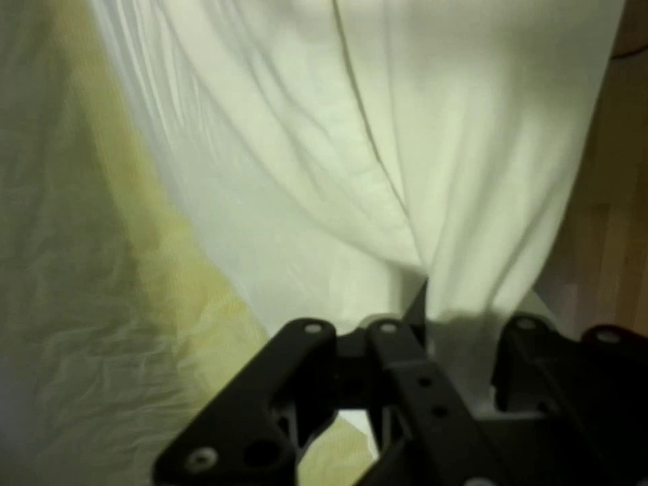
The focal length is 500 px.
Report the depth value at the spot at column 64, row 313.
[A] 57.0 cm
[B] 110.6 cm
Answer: [B]
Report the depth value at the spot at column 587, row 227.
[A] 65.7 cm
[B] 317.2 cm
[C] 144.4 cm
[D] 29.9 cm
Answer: [C]
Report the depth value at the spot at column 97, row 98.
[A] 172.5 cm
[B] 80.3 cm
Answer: [B]
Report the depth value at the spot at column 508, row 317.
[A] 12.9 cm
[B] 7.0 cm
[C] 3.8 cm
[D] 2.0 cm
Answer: [A]
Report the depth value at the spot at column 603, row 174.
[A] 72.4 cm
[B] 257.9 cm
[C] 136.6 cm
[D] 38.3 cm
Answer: [C]
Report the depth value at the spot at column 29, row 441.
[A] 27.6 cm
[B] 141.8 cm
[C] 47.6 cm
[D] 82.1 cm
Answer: [B]
